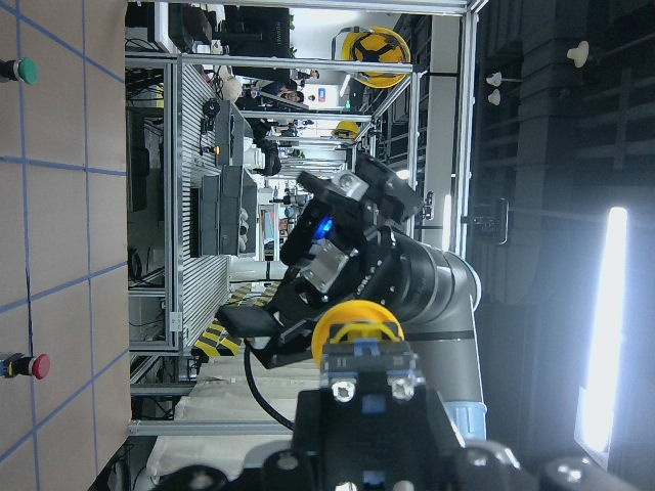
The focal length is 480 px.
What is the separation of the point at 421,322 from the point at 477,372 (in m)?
0.081

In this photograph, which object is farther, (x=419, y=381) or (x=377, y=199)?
(x=377, y=199)

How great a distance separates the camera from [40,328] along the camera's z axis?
840mm

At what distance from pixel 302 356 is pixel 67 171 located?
81.9 cm

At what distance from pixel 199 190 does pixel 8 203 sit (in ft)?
4.003

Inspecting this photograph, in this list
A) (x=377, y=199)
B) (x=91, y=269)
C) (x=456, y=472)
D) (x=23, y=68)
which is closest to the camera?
(x=456, y=472)

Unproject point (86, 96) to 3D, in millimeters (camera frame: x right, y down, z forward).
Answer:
(-527, -313, 1010)

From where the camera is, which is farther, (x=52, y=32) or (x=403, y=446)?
(x=52, y=32)

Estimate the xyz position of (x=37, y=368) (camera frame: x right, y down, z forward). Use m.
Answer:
(-0.466, 0.194, 0.745)

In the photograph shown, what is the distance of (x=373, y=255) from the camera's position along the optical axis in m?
0.339

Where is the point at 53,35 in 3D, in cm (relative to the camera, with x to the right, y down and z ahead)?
(-51.8, -38.5, 87.5)

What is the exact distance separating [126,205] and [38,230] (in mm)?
404

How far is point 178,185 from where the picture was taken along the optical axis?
1744 millimetres

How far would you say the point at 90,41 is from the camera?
1025mm

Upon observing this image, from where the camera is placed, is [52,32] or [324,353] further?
[52,32]

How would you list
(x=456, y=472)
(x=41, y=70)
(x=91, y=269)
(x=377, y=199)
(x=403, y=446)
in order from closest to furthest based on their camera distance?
1. (x=456, y=472)
2. (x=403, y=446)
3. (x=377, y=199)
4. (x=41, y=70)
5. (x=91, y=269)

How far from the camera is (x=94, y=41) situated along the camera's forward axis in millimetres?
1043

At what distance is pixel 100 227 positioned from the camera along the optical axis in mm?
1084

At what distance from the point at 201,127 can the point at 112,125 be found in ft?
3.161

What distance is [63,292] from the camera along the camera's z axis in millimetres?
923

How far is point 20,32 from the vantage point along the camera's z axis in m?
0.777

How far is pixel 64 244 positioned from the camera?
927mm

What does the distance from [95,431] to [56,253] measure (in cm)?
43.8
